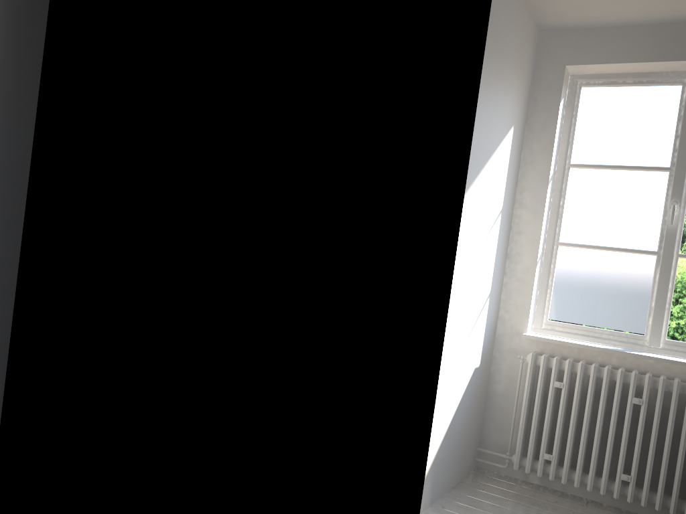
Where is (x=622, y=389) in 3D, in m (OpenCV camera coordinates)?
(1.49, 0.58, 3.16)

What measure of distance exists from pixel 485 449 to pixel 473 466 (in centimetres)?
13

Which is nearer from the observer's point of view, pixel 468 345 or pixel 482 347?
pixel 468 345

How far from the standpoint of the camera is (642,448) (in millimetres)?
3108

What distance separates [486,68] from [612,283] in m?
1.49

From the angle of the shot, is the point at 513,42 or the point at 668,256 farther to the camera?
the point at 668,256

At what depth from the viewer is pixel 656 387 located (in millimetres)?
2987

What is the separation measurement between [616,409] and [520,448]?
1.80 ft

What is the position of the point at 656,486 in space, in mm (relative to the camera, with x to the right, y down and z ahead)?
(1623, 1070, 3069)

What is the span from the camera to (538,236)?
11.1 ft

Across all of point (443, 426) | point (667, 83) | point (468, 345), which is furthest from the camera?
point (667, 83)

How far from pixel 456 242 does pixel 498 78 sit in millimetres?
1246

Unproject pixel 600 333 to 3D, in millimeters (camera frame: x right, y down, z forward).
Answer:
(1466, 304, 3378)

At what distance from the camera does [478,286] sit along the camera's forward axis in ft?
10.0

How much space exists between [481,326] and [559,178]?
105 cm

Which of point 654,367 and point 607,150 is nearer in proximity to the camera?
point 654,367

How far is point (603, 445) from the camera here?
3.20 metres

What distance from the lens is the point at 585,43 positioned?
3.31 m

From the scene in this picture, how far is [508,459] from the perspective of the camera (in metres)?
3.35

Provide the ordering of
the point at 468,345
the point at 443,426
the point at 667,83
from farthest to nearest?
the point at 667,83 → the point at 468,345 → the point at 443,426

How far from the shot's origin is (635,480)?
2.98 meters

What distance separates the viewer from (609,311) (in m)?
3.38

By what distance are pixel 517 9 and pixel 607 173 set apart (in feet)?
3.52
